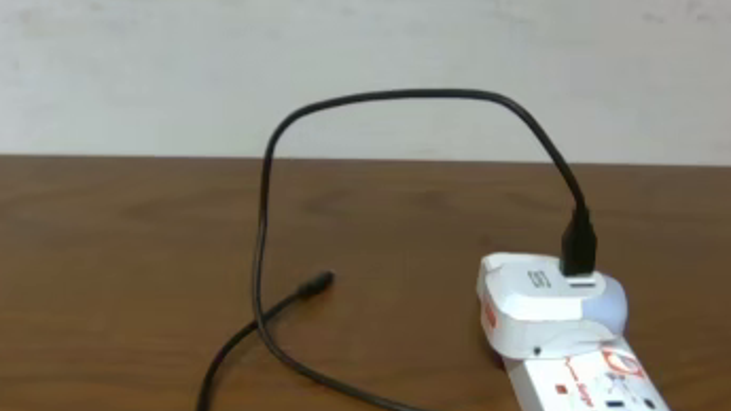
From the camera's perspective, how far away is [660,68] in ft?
1.960

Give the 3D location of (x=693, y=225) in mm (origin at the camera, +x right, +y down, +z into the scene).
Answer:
(249, 16, 527)

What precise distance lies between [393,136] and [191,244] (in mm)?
215

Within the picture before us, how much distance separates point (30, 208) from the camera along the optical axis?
1.703 ft

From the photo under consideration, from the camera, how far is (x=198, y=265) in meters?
0.453

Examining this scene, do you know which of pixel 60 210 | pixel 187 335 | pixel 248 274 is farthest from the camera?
pixel 60 210

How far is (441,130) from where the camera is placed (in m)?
0.612

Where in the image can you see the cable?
[257, 325]

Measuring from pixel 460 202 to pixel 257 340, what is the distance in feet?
0.737

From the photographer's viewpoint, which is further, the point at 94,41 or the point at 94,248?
the point at 94,41

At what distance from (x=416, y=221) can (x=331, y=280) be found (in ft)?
0.337

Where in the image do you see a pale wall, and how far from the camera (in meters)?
(318,15), 0.563 meters

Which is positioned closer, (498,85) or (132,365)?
(132,365)

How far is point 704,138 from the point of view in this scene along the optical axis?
24.75 inches

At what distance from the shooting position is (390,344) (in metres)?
0.387

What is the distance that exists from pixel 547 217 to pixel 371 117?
0.572 feet

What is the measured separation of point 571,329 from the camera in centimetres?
33.4

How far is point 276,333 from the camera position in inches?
15.46

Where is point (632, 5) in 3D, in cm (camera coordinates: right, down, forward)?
(21.5, -16.0, 57.4)
